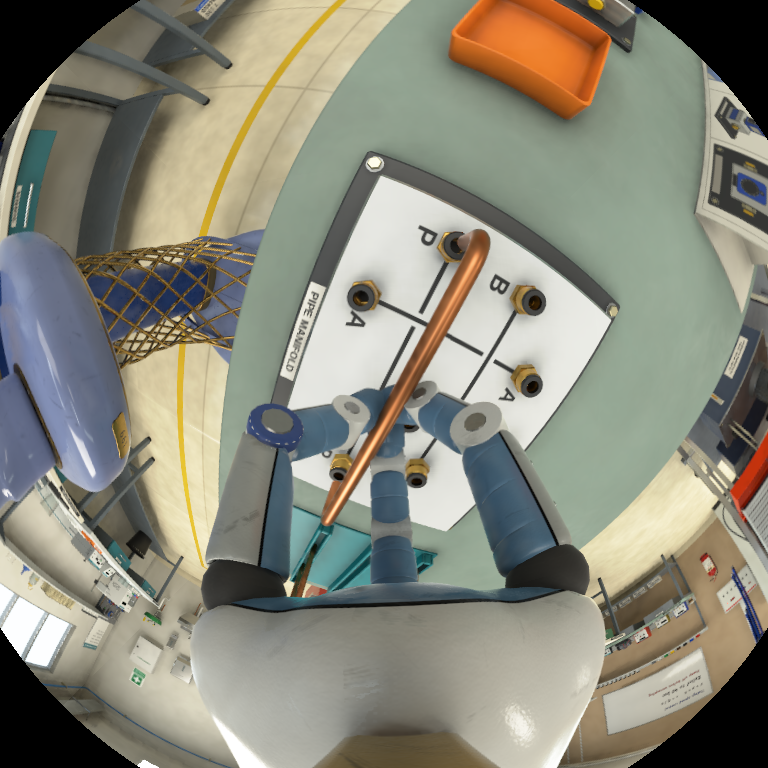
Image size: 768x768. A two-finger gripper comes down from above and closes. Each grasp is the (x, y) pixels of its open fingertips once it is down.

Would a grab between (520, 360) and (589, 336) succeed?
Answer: No

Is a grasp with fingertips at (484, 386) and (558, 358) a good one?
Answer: Yes

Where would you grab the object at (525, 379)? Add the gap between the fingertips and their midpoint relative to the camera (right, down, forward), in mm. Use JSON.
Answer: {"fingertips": [[501, 396], [544, 355]], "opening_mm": 42, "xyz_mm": [95, -5, 170]}

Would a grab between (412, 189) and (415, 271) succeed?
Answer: No

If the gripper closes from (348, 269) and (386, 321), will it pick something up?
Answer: Yes

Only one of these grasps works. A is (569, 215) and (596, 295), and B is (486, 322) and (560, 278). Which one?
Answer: B

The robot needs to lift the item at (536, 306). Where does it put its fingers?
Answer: [[515, 328], [533, 266]]

